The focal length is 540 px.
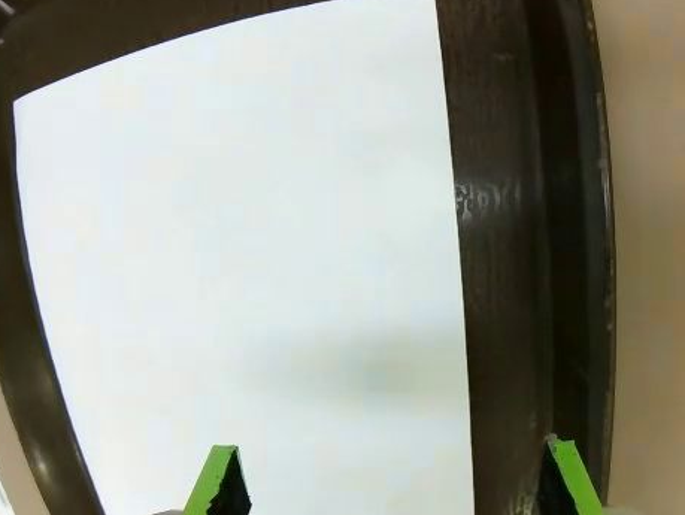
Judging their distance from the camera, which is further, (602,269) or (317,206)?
(317,206)

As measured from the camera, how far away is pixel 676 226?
0.162 metres

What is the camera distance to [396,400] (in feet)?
0.638

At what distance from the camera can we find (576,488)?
10.6cm

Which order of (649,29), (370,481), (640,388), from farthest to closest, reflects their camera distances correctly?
(370,481), (640,388), (649,29)

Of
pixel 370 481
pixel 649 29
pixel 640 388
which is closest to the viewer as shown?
pixel 649 29

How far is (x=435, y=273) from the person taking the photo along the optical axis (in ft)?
0.594

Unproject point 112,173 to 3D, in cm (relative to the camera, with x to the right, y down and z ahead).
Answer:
(-9.8, -3.6, 21.3)

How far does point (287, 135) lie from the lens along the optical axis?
187 mm

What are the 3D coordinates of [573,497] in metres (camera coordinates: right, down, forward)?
(0.051, 0.053, 0.103)

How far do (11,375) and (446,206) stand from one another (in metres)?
0.231

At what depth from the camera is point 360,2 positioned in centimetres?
17.0

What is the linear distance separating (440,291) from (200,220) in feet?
0.314

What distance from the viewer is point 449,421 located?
189 mm

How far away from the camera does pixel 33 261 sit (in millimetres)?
239

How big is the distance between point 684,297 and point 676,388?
3.6cm

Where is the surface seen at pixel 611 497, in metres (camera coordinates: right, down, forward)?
(0.109, 0.097, 0.183)

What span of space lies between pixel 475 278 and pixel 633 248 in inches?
2.28

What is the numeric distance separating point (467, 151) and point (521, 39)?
4.2cm

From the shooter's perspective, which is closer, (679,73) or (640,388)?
(679,73)

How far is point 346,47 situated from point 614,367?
0.476ft

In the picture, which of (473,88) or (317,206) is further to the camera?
(317,206)

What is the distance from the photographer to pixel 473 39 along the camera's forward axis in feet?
0.531
